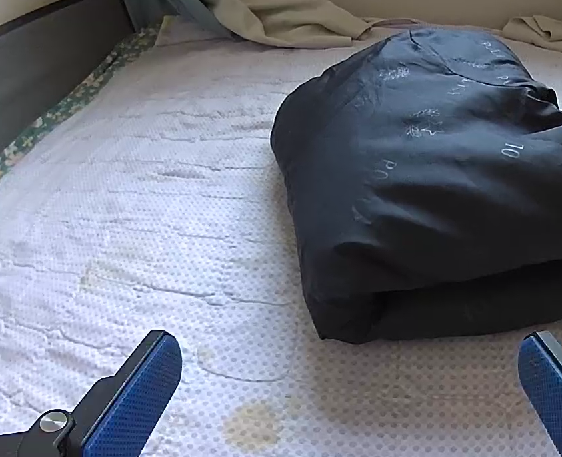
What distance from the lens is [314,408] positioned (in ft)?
0.806

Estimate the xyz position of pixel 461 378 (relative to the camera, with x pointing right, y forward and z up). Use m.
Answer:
(0.117, 0.243, -0.102)

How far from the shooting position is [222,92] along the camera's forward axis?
0.714m

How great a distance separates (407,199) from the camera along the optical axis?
0.230 metres

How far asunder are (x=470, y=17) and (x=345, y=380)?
1.032 m

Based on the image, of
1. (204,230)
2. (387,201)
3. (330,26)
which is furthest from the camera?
(330,26)

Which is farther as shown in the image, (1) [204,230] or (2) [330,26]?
(2) [330,26]

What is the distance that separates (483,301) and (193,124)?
1.698ft

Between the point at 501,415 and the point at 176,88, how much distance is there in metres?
0.767

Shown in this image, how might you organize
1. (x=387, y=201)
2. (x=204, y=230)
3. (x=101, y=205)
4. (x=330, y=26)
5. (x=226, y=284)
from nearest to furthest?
(x=387, y=201)
(x=226, y=284)
(x=204, y=230)
(x=101, y=205)
(x=330, y=26)

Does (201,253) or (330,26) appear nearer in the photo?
(201,253)

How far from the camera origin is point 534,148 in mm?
215

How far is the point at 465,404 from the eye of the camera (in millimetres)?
226

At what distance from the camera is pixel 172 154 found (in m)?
0.567

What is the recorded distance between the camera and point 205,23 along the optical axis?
0.918 metres

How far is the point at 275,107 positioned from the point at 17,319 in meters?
0.476

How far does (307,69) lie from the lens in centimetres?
74.5

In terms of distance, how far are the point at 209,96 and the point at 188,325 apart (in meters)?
0.508

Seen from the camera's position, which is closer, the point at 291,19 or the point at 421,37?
the point at 421,37

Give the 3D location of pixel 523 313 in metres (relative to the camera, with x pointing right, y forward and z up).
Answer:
(0.169, 0.248, -0.062)

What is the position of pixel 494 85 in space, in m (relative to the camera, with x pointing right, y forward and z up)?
(0.159, 0.267, 0.109)

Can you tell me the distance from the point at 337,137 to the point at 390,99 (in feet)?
0.174

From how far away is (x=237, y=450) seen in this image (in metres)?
0.230
